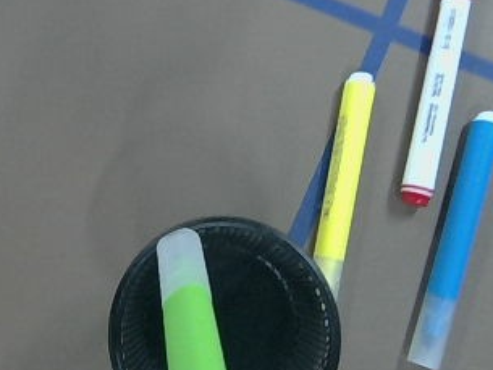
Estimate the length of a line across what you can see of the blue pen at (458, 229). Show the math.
Physical span ≈ 13.3 cm
Endpoints: (423, 365), (490, 112)
Span in the image = sqrt((490 - 423)^2 + (365 - 112)^2) = 262 px
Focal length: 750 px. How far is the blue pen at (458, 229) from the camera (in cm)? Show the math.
Distance from the camera = focal length * physical span / span in the image = 750 * 13.3 / 262 = 38.1 cm
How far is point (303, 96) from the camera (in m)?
0.41
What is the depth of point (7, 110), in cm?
41.1
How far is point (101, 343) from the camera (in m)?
0.39
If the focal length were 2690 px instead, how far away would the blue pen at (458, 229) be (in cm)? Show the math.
Distance from the camera = focal length * physical span / span in the image = 2690 * 13.3 / 262 = 136.6 cm
